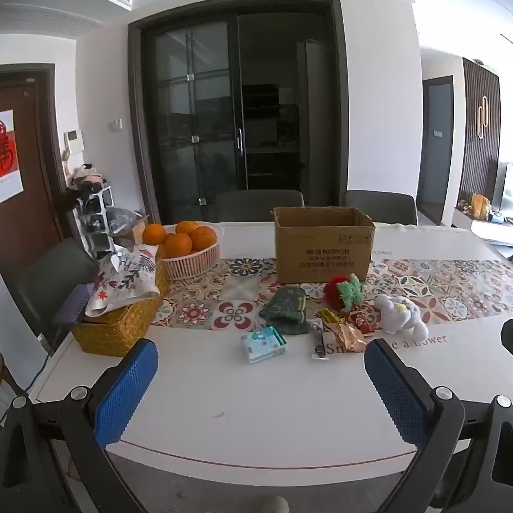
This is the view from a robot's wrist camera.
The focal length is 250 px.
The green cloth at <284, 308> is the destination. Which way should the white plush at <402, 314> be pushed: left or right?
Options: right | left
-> left
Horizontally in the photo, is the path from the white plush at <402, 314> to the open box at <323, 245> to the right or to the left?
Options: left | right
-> left
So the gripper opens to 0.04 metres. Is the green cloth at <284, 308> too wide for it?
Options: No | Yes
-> Yes
